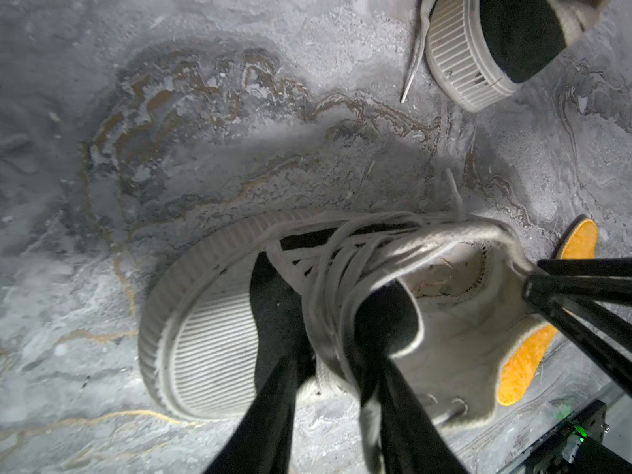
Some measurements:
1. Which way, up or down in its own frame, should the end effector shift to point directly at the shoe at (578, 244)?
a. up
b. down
b. down
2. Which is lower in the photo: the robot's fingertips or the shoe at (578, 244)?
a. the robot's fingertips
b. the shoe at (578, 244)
a. the robot's fingertips
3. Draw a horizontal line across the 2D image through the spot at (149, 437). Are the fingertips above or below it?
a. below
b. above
b. above
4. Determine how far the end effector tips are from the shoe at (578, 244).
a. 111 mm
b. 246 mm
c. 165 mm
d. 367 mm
d. 367 mm
